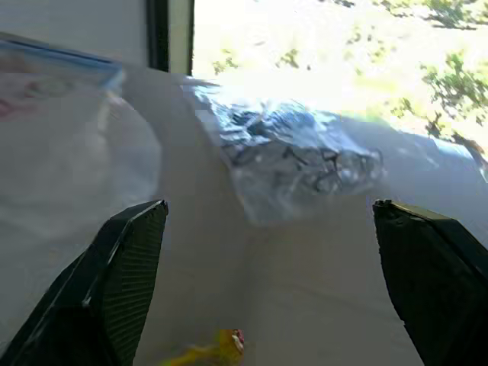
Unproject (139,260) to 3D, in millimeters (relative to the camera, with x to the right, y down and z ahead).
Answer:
(-26, 20, 76)

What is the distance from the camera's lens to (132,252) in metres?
0.072

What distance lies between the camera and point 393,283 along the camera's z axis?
8.6 cm

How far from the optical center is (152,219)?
8.9 centimetres

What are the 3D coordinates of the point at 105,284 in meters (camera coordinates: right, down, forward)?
(-0.027, 0.021, 0.060)

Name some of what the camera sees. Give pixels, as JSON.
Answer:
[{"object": "crinkly clear bag", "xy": [291, 161]}]

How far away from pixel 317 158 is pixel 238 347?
0.254 m

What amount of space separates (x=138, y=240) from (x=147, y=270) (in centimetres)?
1.1

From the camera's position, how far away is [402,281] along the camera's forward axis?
8.1 centimetres

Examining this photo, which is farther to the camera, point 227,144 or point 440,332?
point 227,144

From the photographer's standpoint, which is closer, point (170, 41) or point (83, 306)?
point (83, 306)

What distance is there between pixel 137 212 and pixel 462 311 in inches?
3.05

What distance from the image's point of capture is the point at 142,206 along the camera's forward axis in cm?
8.9

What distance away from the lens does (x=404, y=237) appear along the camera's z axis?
0.266 feet

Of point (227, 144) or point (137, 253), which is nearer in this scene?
point (137, 253)

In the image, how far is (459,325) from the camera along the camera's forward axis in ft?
0.200

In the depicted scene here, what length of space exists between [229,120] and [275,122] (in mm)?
71

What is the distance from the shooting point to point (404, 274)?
0.080 m
